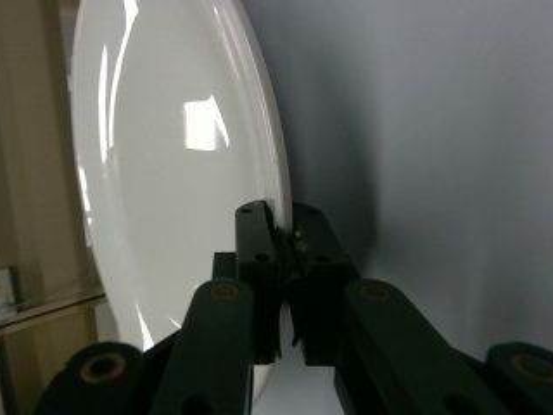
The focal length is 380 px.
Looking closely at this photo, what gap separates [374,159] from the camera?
107mm

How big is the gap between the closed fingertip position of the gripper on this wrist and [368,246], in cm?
2.7

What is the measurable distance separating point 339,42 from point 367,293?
0.242 ft

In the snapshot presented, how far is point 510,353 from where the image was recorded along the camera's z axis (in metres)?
0.059

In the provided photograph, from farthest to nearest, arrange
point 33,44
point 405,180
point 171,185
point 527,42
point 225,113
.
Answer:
point 33,44 → point 171,185 → point 225,113 → point 405,180 → point 527,42

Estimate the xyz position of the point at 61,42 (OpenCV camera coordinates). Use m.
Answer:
(-0.668, -0.513, 1.107)

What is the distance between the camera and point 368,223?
0.367 feet

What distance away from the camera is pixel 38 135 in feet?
3.691

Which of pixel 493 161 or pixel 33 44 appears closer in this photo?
pixel 493 161

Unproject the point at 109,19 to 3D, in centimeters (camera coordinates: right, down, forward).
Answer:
(-8.6, -9.7, 18.6)

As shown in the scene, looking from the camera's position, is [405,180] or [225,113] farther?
[225,113]

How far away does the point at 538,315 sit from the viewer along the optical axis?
8.6 cm

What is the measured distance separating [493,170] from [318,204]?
4.4 centimetres

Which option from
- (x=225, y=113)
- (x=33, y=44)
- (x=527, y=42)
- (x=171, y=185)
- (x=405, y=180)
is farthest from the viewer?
(x=33, y=44)

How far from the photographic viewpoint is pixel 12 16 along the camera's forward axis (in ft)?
3.321

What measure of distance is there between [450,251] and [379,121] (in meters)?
0.038

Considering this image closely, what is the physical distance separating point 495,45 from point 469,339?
0.225 ft

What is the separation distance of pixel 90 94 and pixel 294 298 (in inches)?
7.63

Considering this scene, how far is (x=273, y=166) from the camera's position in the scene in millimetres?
99

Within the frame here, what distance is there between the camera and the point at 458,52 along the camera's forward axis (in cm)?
8.8

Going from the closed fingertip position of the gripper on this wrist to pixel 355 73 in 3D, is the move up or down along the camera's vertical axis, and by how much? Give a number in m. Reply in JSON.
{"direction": "up", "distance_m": 0.045}

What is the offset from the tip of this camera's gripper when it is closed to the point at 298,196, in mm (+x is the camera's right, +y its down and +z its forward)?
(6, -11, 2)

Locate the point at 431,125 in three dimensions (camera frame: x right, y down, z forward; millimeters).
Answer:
(38, -20, 95)

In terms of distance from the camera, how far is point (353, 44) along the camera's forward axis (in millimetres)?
106

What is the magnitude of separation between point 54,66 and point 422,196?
131.8 cm

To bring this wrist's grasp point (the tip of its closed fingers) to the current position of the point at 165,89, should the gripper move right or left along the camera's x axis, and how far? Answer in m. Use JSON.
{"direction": "left", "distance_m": 0.053}

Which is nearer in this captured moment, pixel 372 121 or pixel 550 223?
pixel 550 223
